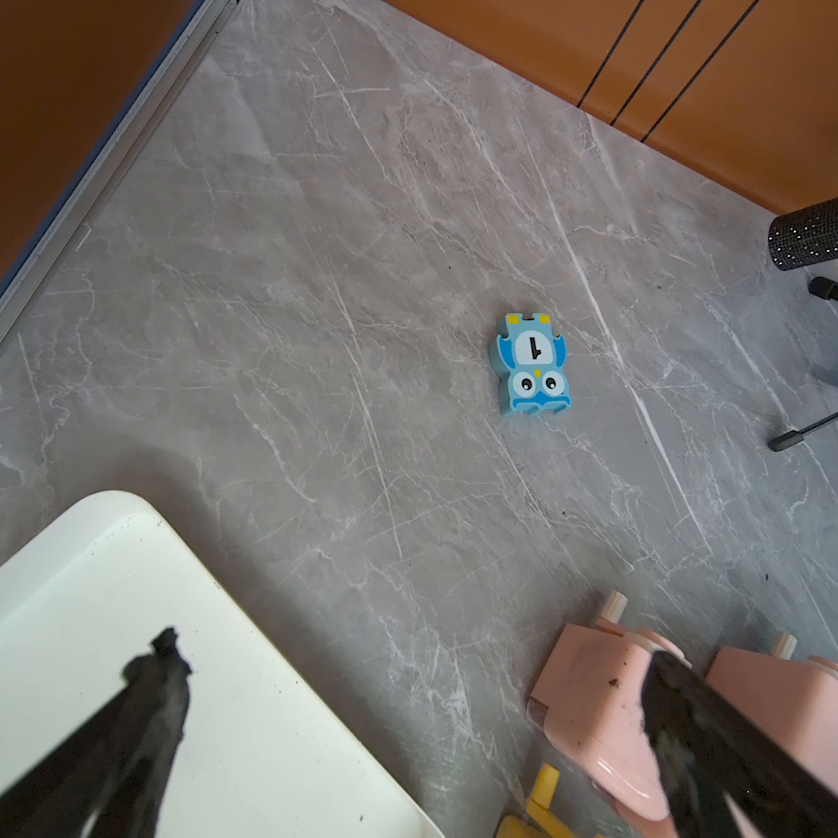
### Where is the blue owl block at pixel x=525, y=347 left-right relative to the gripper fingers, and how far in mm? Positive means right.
76

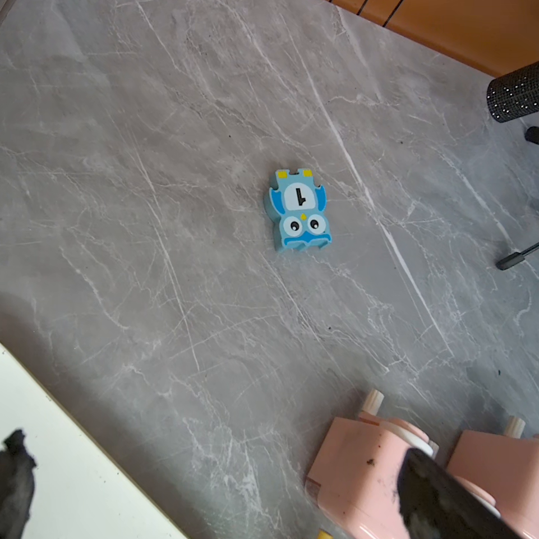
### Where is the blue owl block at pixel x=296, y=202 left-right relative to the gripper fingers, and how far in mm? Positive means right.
68

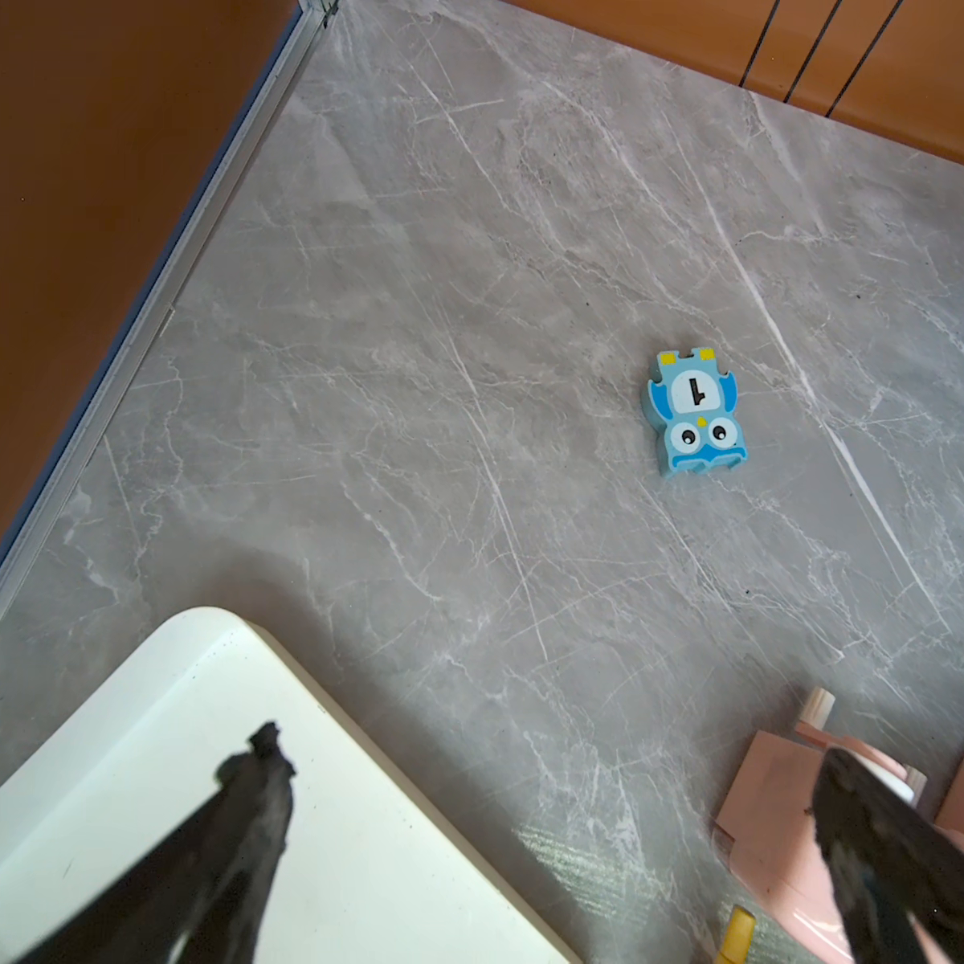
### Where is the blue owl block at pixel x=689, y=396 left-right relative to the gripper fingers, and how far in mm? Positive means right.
77

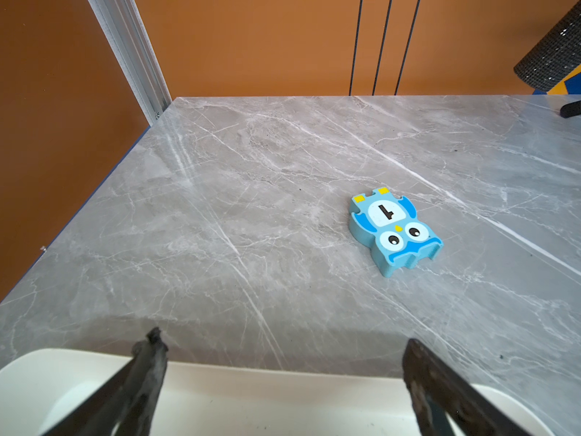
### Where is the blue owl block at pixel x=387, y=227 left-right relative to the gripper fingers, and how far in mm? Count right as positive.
81

